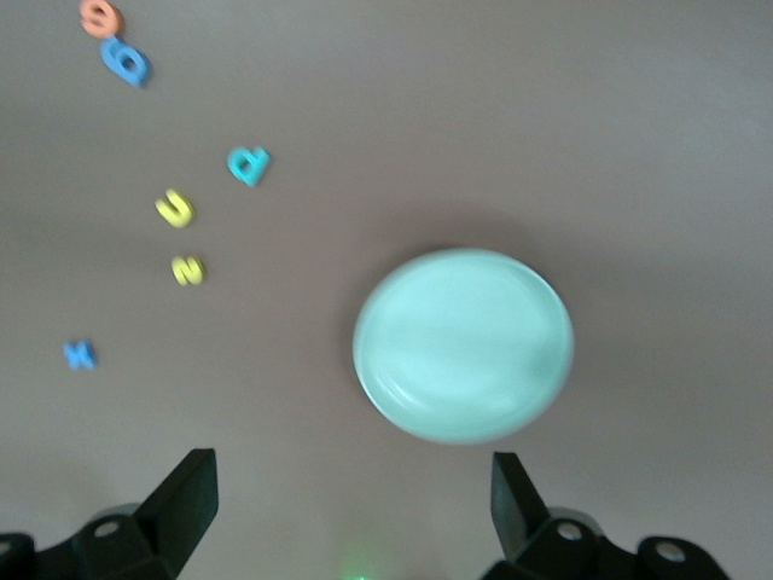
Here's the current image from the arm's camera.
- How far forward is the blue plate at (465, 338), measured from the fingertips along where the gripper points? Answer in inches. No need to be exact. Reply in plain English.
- 11 inches forward.
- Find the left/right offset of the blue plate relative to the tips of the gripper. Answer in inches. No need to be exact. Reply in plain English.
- About 3 inches to the right, I think.
